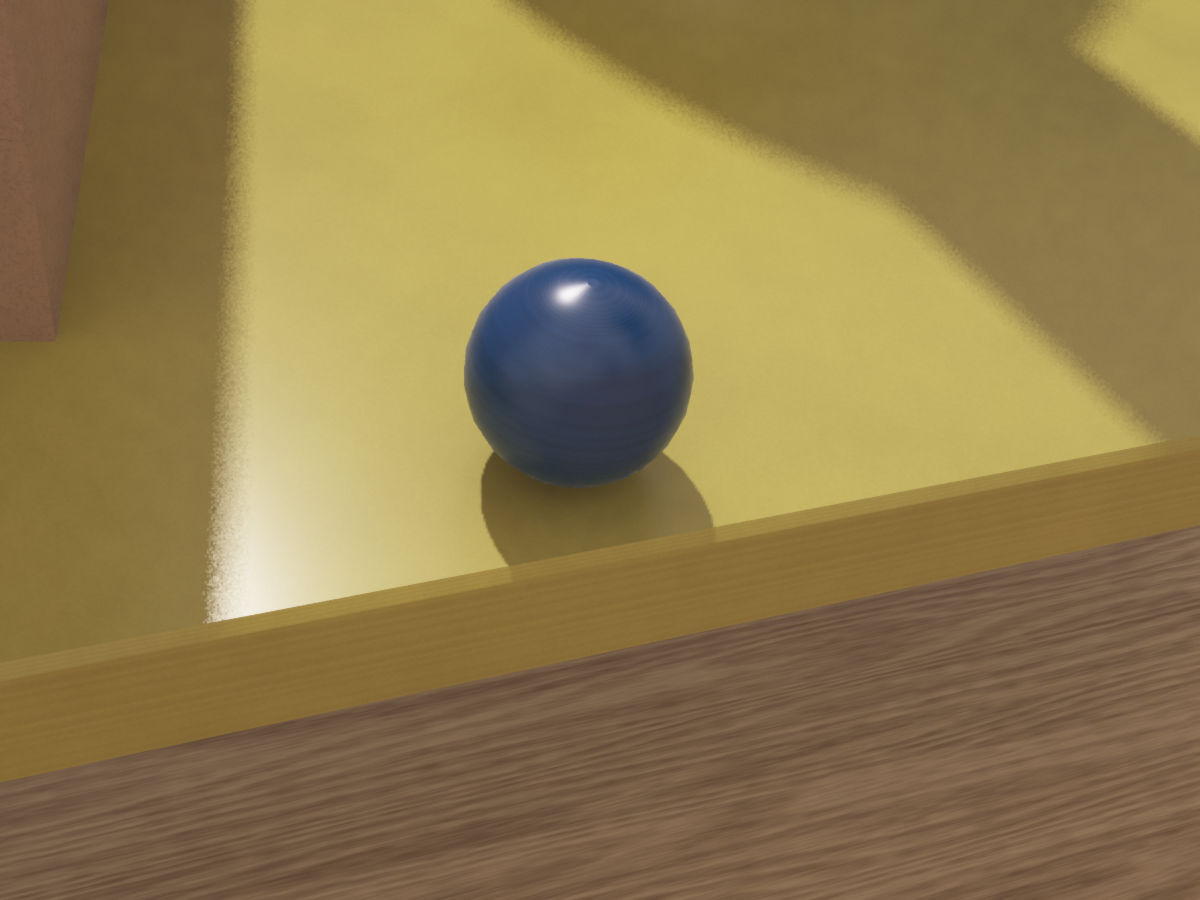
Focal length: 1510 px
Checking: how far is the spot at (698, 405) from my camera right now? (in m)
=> 0.292 meters
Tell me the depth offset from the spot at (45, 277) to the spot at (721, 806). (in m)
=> 1.056 meters
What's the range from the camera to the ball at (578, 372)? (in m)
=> 0.243 meters
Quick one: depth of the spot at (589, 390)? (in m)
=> 0.244 meters
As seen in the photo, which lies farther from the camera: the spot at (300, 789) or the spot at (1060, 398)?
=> the spot at (300, 789)
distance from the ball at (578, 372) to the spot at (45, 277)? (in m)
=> 0.101 meters
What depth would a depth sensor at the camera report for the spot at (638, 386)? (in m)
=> 0.246 meters
